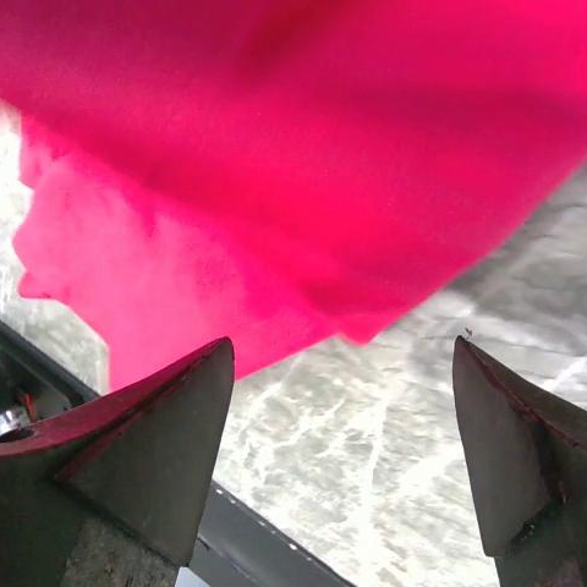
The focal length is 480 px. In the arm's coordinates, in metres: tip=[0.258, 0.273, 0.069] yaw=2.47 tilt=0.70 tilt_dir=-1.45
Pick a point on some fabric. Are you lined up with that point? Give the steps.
Fabric: pixel (224, 104)
Going straight down, the gripper lands at: (413, 294)
Offset right in the image ≈ -0.079 m
Offset up in the image ≈ 0.070 m
Image right, in the arm's axes = (cos(yaw), sin(yaw)) = (cos(2.47), sin(2.47)) = (-0.783, 0.622)
Image up, in the arm's axes = (-sin(yaw), cos(yaw)) = (-0.622, -0.783)
Move = offset right · image right + offset up · image up = -0.079 · (-0.783, 0.622) + 0.070 · (-0.622, -0.783) = (0.018, -0.104) m
Target = tip + move = (0.258, 0.273) + (0.018, -0.104) = (0.276, 0.169) m
Length of the move = √(0.018² + (-0.104)²) = 0.106 m
Lined up (within 0.02 m)? 0.106 ≥ 0.02, so no
